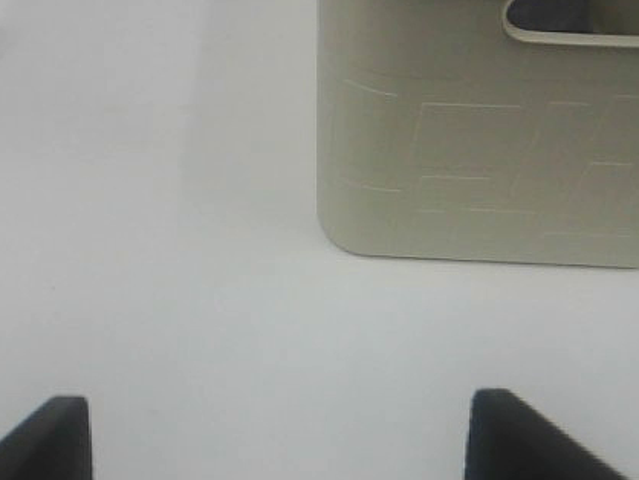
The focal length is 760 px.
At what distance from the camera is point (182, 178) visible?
49.8 centimetres

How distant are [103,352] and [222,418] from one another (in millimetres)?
76

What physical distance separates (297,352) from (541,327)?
140 millimetres

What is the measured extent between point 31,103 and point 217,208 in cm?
16.8

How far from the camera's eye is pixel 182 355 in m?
0.410

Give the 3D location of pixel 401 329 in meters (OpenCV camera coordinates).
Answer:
(0.046, 0.050, 0.433)

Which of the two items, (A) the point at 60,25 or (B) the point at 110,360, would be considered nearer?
(B) the point at 110,360

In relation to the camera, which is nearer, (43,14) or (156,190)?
(156,190)

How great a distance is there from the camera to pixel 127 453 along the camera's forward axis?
0.372 metres

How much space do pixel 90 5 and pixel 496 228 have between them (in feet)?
1.262

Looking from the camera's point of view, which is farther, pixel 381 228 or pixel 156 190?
pixel 156 190

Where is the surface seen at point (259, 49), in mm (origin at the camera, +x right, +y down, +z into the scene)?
(-47, -148, 596)

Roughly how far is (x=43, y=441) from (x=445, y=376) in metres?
0.339

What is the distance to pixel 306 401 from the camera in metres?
0.398

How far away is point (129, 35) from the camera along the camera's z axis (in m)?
0.593

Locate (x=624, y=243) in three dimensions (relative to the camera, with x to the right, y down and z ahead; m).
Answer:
(0.171, 0.002, 0.443)

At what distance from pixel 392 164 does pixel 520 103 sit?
6.9 centimetres

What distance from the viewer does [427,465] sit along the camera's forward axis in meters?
0.381

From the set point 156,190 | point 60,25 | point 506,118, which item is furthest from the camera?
point 60,25

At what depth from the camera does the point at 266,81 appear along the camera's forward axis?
570mm

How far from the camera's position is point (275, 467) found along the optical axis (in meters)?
0.373

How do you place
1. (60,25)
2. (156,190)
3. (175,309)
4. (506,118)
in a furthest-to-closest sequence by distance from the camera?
(60,25) > (156,190) > (175,309) > (506,118)

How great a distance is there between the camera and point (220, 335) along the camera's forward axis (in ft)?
1.379
